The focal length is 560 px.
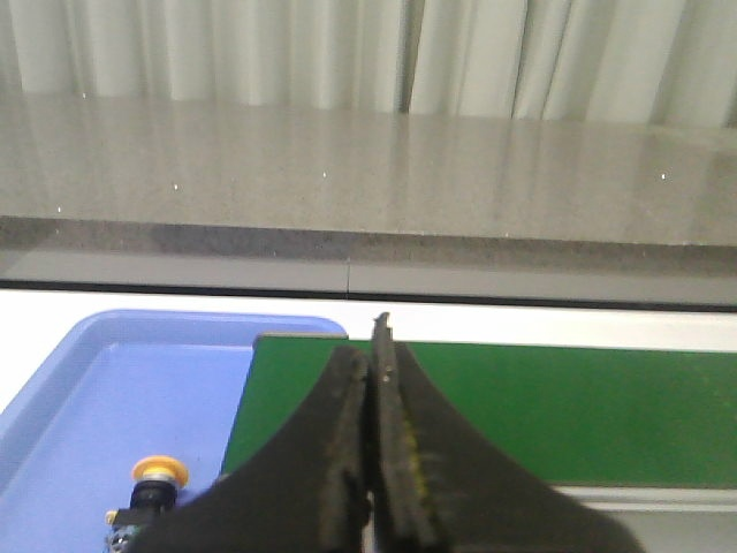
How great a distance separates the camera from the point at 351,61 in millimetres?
1131

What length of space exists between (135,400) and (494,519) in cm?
49.6

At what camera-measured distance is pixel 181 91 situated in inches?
43.69

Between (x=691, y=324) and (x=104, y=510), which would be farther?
(x=691, y=324)

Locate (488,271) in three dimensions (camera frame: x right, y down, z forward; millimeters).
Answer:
(138, 23, 652)

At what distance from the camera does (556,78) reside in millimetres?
1186

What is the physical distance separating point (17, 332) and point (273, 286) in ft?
0.858

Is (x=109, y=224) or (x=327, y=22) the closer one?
(x=109, y=224)

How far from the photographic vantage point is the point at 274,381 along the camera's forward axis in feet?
1.409

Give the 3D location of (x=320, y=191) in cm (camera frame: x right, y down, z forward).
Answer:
(-6.4, -7.7, 73.4)

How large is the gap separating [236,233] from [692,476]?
47.1cm

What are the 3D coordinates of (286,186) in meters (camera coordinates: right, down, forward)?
(-0.110, -0.086, 0.744)

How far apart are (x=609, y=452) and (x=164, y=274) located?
49.3 centimetres

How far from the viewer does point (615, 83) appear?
3.923 ft

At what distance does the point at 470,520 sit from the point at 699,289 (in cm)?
71.2

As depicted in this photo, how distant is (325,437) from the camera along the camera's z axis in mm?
81

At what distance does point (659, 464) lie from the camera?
1.221 feet

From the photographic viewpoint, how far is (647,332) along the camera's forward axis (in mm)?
629

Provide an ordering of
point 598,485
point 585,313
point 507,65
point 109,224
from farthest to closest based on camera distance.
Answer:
1. point 507,65
2. point 585,313
3. point 109,224
4. point 598,485

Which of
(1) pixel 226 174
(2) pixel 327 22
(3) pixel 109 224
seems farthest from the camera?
(2) pixel 327 22

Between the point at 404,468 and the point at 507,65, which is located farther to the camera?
the point at 507,65

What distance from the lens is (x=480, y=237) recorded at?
63.5cm

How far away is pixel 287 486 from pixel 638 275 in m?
0.666
